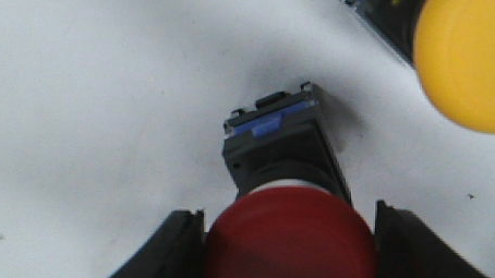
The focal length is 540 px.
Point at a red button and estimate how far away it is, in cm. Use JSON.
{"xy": [292, 254], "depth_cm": 11.1}
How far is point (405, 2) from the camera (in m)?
0.137
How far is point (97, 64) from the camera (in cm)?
17.4
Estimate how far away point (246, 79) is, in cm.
18.0
